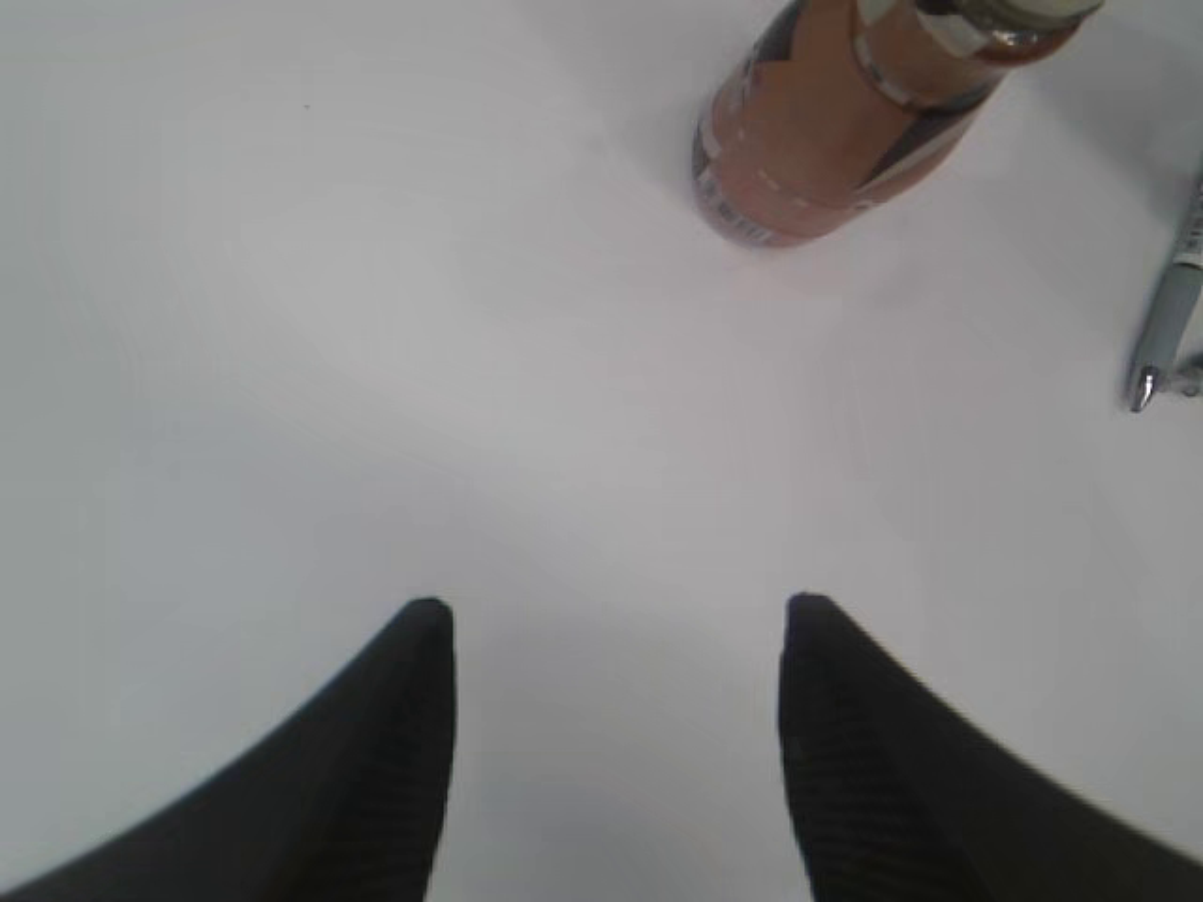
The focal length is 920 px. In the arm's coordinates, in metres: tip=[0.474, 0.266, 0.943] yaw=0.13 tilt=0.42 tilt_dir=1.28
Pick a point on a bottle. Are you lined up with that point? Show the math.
Bottle: at (854, 94)
Where the gripper would land: (514, 531)
Gap right in the picture ≈ 0.066 m
Gap up in the picture ≈ 0.105 m
Picture right, in the arm's axes = (cos(yaw), sin(yaw)) = (cos(0.13), sin(0.13)) = (0.992, 0.130)
Picture up, in the arm's axes = (-sin(yaw), cos(yaw)) = (-0.130, 0.992)
Move = gap right × picture right + gap up × picture up = 0.066 × (0.992, 0.130) + 0.105 × (-0.130, 0.992) = (0.052, 0.113) m
Target = tip + move = (0.474, 0.266) + (0.052, 0.113) = (0.526, 0.379) m
Length of the move = √(0.052² + 0.113²) = 0.124 m
Lined up (within 0.02 m)? 0.124 ≥ 0.02, so no
